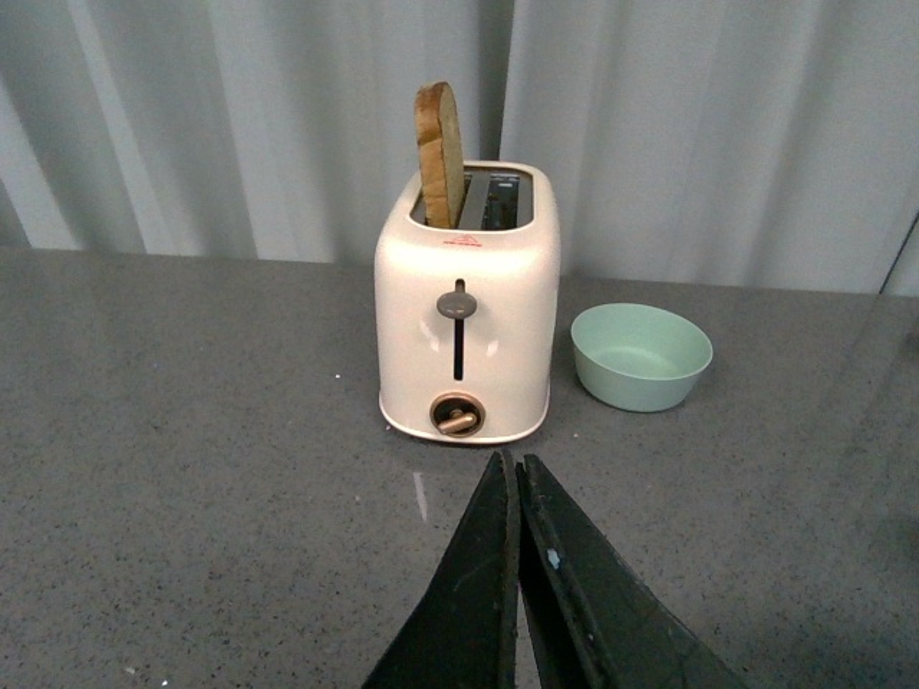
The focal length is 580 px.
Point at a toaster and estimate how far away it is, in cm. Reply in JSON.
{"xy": [467, 294], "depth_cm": 34.3}
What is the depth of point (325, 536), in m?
0.371
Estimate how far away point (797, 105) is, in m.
0.575
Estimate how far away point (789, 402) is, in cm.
49.9
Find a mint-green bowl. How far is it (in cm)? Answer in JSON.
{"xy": [642, 355], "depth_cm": 54.4}
